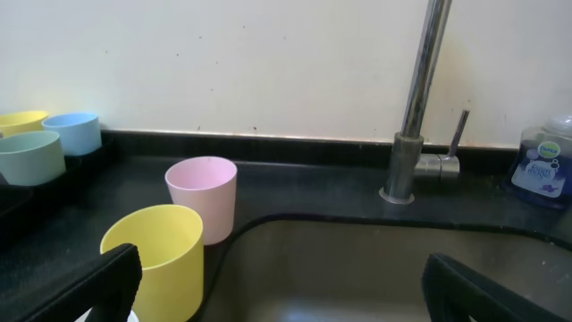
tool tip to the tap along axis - 10.9 in.
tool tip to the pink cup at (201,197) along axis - 6.6 in.
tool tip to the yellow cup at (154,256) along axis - 4.5 in.
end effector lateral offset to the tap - Right: 6.2 in.
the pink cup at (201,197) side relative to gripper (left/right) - Left.
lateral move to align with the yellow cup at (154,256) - Left: 4.6 in.
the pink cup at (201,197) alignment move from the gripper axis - Left: 3.4 in / down: 3.7 in.
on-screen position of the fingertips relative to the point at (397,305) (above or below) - Above.
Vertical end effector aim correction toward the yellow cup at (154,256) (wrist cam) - Down.
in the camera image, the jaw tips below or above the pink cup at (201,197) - Below.
